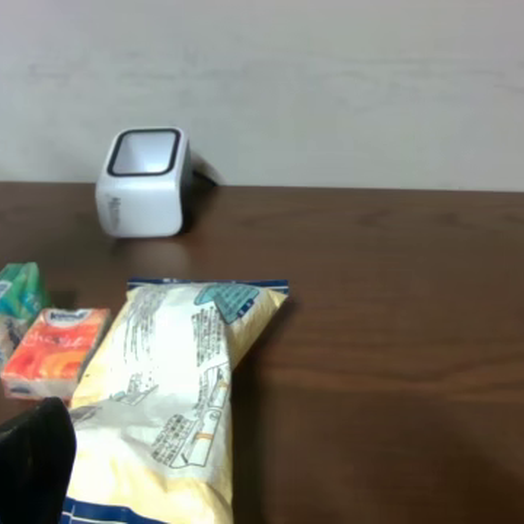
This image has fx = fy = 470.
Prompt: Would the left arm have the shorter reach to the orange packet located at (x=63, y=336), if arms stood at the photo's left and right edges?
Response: yes

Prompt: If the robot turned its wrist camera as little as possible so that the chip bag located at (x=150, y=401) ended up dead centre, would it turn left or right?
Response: left

